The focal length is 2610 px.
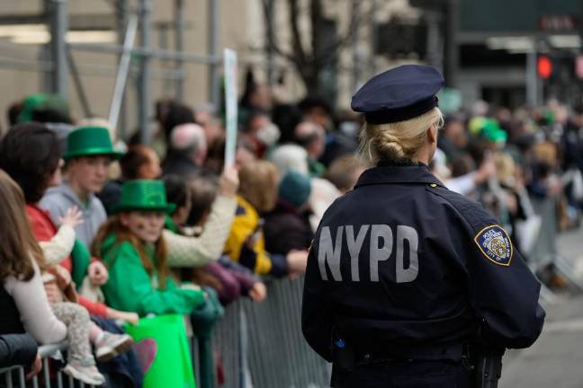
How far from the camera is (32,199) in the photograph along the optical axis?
11.4 metres

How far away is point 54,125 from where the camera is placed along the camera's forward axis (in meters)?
14.5

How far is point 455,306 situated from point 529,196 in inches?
856

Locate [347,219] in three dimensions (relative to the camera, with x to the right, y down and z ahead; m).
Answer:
(0.19, 0.09, 8.70)

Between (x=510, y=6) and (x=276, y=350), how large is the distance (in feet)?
100

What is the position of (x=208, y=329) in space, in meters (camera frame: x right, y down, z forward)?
(-0.42, 0.68, 13.07)

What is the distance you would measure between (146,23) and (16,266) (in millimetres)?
13151

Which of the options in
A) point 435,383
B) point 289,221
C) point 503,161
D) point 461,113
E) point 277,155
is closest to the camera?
point 435,383

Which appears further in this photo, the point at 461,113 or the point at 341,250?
the point at 461,113

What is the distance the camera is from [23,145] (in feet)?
37.2

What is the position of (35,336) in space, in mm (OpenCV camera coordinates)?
(-989, 551, 10078)

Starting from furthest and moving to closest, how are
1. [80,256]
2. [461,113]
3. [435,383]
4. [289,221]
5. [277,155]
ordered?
[461,113], [277,155], [289,221], [80,256], [435,383]

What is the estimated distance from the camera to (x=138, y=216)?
12.5m

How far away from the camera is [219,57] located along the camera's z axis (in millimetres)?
28406

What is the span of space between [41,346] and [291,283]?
19.5ft

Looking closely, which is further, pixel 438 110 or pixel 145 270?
pixel 145 270

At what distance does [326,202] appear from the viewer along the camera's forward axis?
1791cm

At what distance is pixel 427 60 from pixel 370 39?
3115 mm

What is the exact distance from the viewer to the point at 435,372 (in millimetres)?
8383

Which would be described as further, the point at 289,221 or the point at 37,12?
the point at 37,12

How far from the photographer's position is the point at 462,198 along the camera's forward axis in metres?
8.58

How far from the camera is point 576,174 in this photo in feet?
146

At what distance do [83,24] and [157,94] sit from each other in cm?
594
